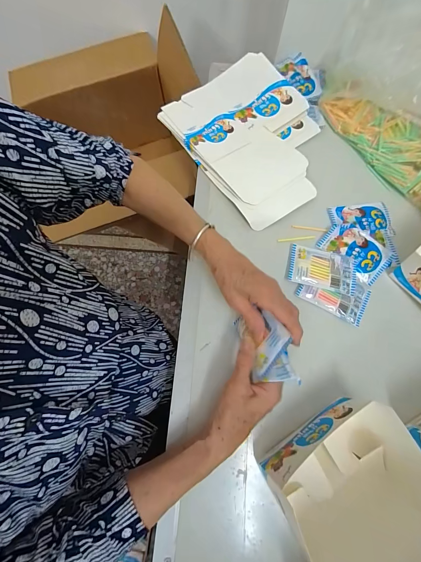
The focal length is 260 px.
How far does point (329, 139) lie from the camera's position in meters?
0.502

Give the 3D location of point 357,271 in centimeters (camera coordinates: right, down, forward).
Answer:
(23.3, -1.5, 40.9)

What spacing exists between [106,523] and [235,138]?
0.573 m

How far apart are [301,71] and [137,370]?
666 mm

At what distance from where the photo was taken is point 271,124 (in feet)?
1.635

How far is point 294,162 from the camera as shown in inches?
18.40

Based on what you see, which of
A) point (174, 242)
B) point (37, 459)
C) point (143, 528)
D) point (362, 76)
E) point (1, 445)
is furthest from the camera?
point (174, 242)

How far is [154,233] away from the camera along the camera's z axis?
86.5 cm

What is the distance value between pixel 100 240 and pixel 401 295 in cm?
108.1

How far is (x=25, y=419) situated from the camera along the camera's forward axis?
0.663ft

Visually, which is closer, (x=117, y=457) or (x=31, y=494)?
(x=31, y=494)

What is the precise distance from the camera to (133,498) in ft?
0.890

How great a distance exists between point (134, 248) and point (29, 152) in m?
0.936

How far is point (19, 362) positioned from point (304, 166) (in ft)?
1.627

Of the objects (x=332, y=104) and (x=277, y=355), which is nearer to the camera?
(x=277, y=355)

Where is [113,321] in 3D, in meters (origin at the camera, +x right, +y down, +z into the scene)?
(-0.118, 0.049, 0.314)

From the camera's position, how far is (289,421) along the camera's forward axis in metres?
0.354

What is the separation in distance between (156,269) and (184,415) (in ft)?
2.678

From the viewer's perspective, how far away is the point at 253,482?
324 millimetres

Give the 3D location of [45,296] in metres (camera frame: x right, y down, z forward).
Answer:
(-0.142, 0.014, 0.223)

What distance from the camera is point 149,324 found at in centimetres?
46.9

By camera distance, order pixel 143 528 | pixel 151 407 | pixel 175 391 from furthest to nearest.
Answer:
1. pixel 151 407
2. pixel 175 391
3. pixel 143 528
